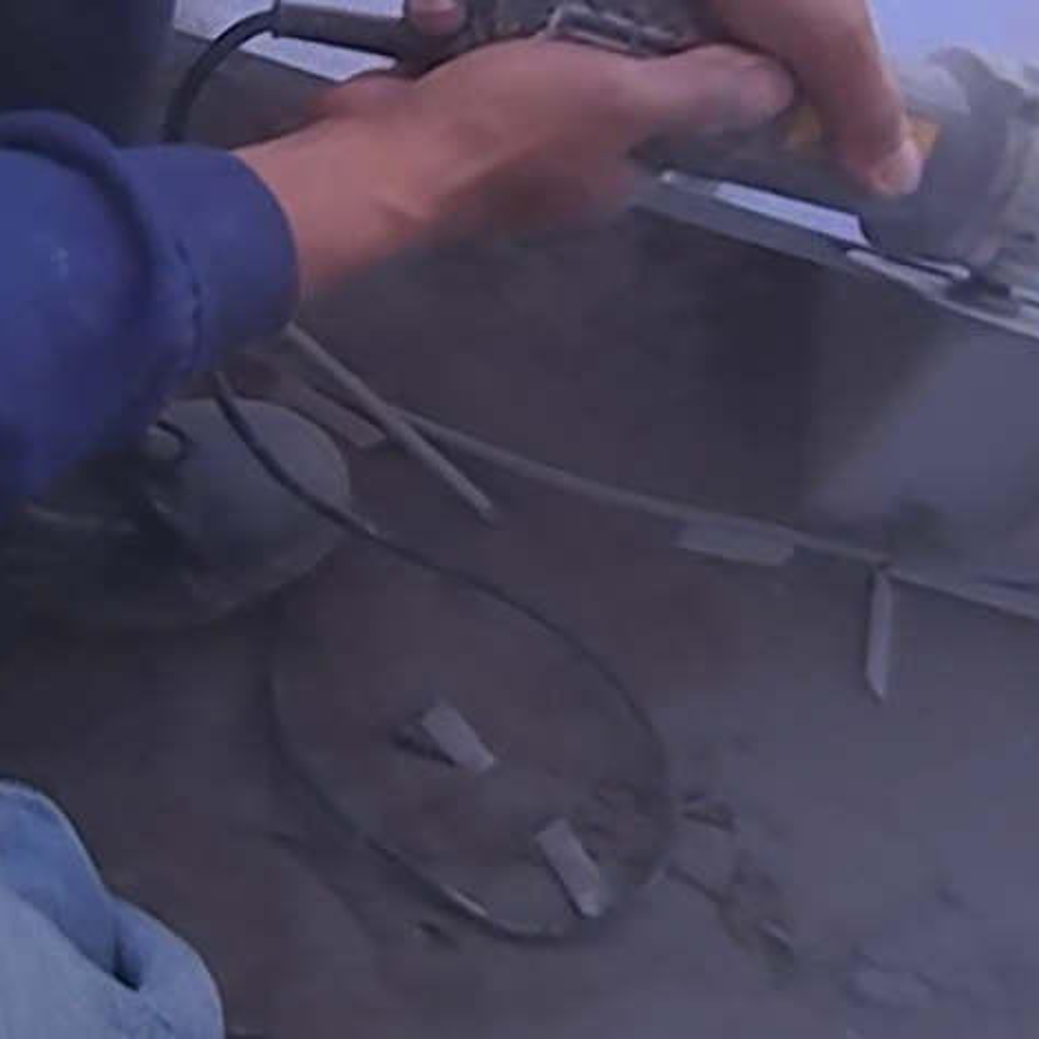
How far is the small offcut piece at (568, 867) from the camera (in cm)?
63.9
